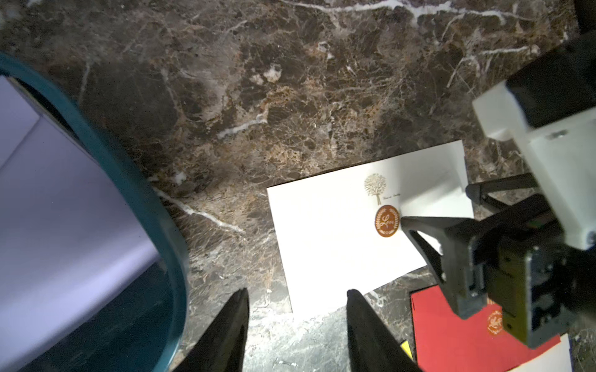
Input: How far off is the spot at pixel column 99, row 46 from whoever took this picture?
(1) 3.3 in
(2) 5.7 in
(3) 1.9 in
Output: 2
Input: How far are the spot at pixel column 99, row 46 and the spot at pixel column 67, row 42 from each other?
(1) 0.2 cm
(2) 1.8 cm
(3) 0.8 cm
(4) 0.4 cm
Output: 2
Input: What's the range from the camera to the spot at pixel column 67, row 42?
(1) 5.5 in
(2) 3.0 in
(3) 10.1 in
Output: 1
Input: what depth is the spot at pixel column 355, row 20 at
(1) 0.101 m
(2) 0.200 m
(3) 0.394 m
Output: 2
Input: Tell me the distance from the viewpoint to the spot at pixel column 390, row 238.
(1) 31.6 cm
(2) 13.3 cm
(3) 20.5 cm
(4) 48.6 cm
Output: 3
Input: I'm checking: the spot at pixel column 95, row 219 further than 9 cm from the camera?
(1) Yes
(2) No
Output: 1
